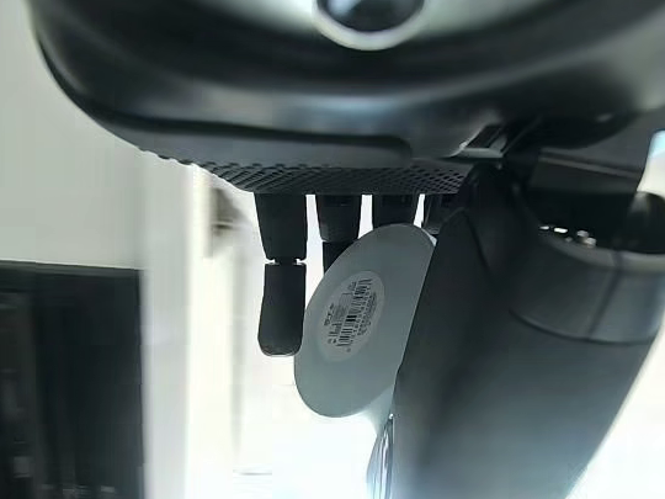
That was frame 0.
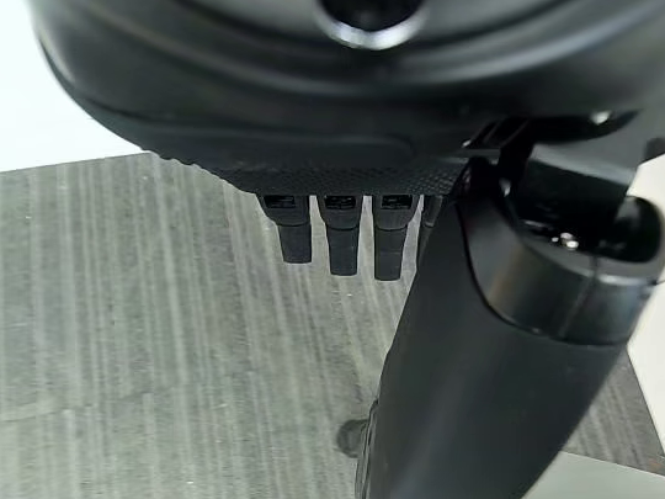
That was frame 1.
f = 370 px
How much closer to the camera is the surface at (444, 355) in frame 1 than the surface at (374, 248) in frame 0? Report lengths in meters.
0.071
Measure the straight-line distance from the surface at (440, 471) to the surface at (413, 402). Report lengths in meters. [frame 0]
0.013
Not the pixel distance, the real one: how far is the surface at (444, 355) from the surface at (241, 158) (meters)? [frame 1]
0.048
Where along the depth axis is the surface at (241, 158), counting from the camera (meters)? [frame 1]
0.067
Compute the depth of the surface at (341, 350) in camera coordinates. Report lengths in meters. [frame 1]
0.562
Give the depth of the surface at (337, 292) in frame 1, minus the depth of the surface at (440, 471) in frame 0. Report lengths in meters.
0.519
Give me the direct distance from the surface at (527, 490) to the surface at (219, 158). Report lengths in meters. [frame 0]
0.084
